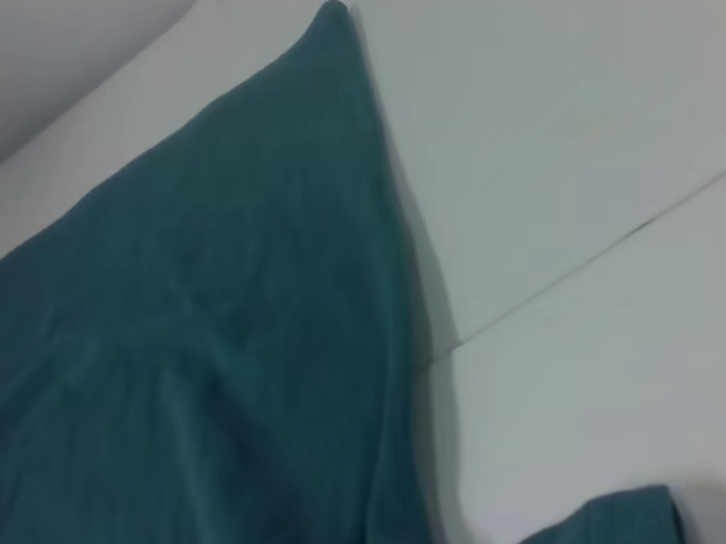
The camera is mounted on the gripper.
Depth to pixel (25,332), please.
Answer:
61.3 centimetres
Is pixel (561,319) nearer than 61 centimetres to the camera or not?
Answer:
Yes
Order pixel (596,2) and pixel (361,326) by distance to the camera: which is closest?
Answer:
Pixel (361,326)
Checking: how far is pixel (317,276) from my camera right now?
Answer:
44.8 centimetres
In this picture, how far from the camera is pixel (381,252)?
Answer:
43.1 centimetres
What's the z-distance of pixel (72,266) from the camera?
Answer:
64.2 centimetres
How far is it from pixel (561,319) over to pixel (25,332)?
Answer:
38.3 centimetres
